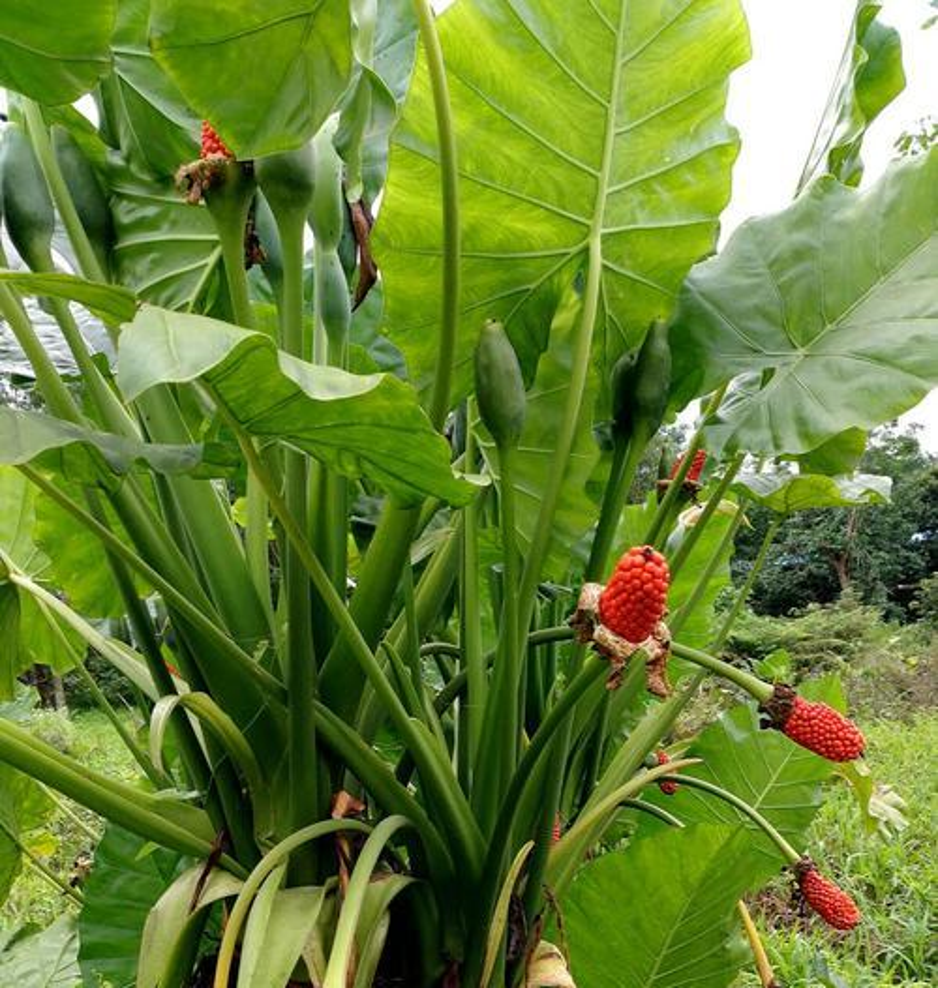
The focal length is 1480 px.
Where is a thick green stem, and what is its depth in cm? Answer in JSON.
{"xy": [379, 681], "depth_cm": 156.6}
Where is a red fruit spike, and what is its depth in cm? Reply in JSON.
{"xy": [635, 595], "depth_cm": 141.5}
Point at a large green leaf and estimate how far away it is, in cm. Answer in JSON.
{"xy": [295, 400], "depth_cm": 141.9}
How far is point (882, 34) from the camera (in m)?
1.972
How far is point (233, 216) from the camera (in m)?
1.618
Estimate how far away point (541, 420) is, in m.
2.067
